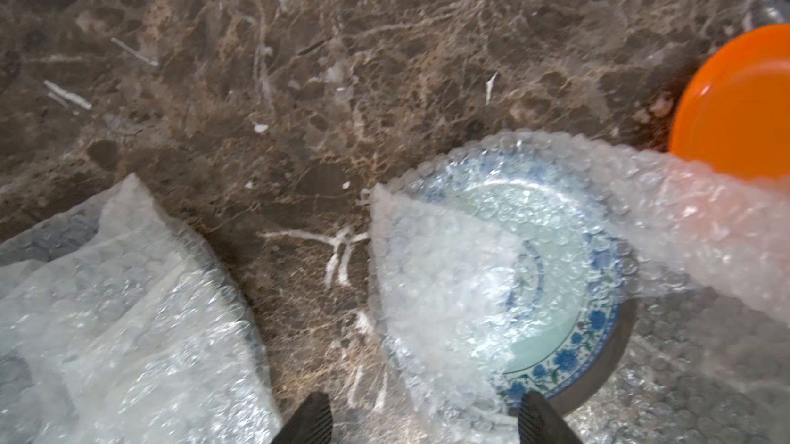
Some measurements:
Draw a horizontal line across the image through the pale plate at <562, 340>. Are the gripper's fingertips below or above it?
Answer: Below
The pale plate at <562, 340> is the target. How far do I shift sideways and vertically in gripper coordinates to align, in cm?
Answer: Right 8.4cm, down 5.3cm
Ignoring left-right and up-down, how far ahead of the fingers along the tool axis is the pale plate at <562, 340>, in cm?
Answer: About 8.0cm
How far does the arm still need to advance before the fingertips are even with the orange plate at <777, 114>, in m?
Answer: About 0.147m
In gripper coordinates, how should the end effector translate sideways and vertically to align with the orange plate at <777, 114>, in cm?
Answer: Right 22.4cm, up 5.9cm
